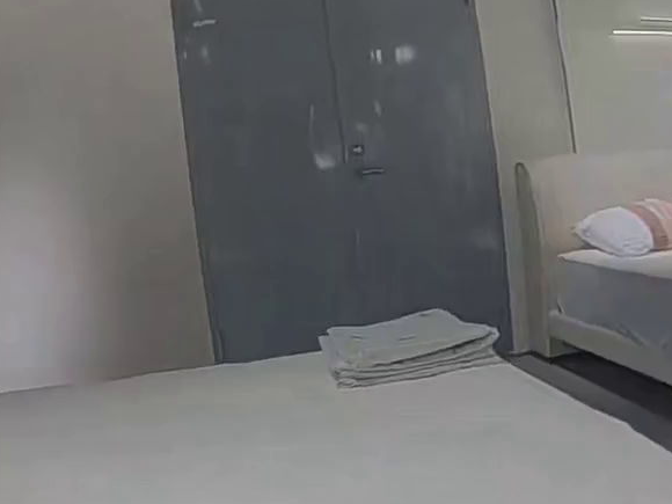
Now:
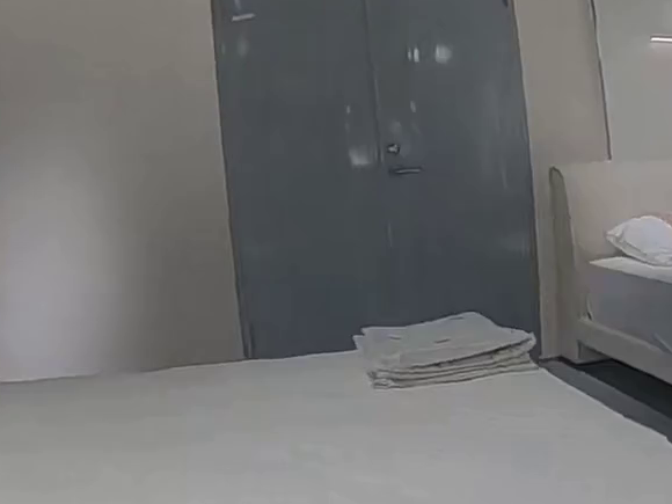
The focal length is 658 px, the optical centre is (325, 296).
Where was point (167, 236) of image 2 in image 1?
[135, 245]
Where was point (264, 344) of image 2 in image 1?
[234, 349]
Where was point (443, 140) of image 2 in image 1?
[407, 140]
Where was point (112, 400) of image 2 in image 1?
[82, 410]
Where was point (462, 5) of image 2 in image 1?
[423, 4]
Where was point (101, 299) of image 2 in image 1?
[71, 311]
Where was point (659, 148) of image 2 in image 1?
[624, 141]
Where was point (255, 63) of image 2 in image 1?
[217, 68]
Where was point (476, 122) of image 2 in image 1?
[440, 120]
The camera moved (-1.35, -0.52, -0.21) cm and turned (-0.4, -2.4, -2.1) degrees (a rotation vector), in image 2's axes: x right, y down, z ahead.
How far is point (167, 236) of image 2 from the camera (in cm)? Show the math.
Match in image 1: (135, 245)
Lens distortion: small
Corrected for the turn = (135, 245) rotated by (0.4, 2.4, 2.1) degrees = (166, 235)
Disparity in x = 166 − 167 = -1 px, too small to triangulate
Depth by eye ≈ 293.3 cm
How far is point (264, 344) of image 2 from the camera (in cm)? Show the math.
Match in image 1: (234, 349)
Lens distortion: small
Corrected for the turn = (234, 349) rotated by (0.4, 2.4, 2.1) degrees = (260, 341)
Disparity in x = 260 − 264 = -4 px, too small to triangulate
Depth by eye ≈ 303.3 cm
